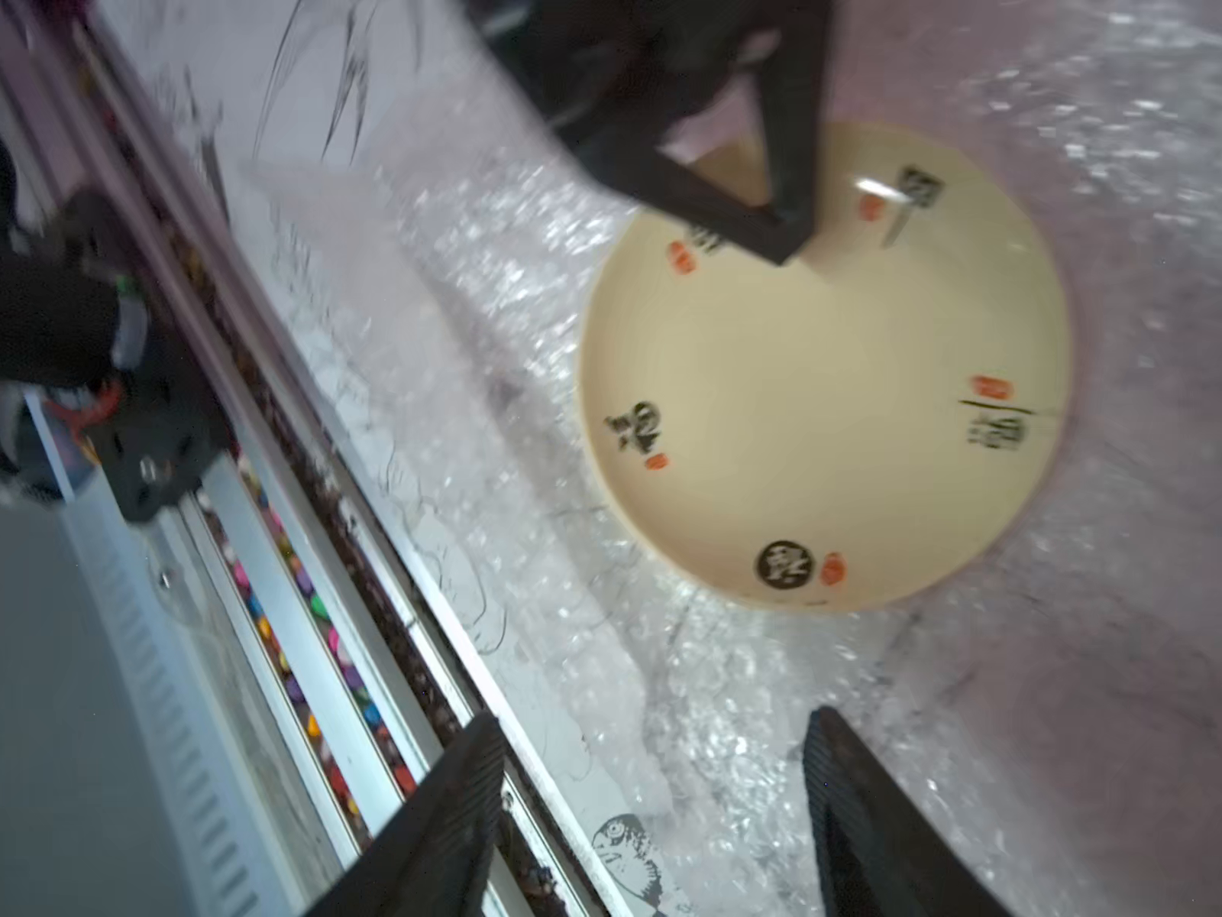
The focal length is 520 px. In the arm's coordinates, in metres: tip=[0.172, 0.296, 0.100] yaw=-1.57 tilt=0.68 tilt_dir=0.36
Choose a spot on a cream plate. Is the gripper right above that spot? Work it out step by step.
Cream plate: pixel (825, 409)
Spot straight below the gripper: (727, 648)
Offset right in the picture ≈ 0.036 m
Offset up in the picture ≈ 0.078 m
Picture right, in the arm's axes = (cos(yaw), sin(yaw)) = (cos(-1.57), sin(-1.57)) = (0.001, -1.000)
Picture up, in the arm's axes = (-sin(yaw), cos(yaw)) = (1.000, 0.001)
Move = offset right × picture right + offset up × picture up = 0.036 × (0.001, -1.000) + 0.078 × (1.000, 0.001) = (0.078, -0.036) m
New position = tip + move = (0.172, 0.296) + (0.078, -0.036) = (0.250, 0.260) m
Length of the move = √(0.078² + (-0.036)²) = 0.086 m
Lined up (within 0.02 m)? 0.086 ≥ 0.02, so no
